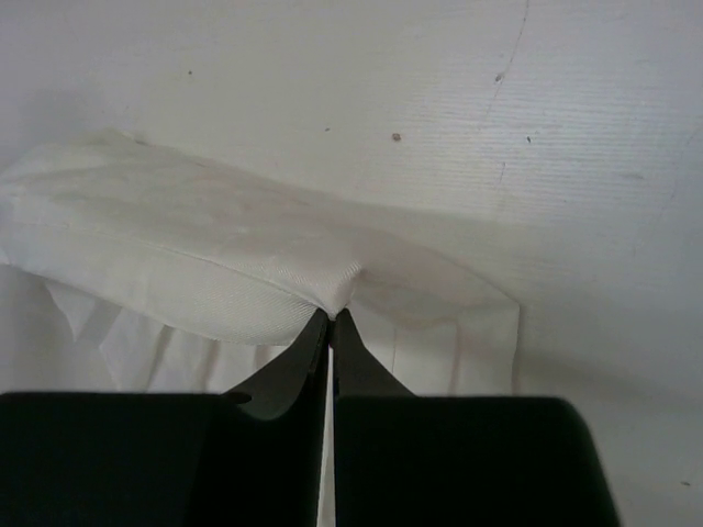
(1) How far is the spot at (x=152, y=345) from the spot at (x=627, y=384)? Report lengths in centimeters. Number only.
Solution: 39.7
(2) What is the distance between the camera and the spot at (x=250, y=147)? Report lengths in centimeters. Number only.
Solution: 35.2
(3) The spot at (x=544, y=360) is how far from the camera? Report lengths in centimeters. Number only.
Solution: 26.5
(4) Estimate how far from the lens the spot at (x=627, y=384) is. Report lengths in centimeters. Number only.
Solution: 24.5
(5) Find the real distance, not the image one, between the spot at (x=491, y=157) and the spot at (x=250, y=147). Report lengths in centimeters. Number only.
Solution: 19.2
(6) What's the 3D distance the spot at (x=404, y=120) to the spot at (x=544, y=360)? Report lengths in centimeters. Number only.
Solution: 18.1
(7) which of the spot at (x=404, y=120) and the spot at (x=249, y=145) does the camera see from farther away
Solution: spot at (x=249, y=145)
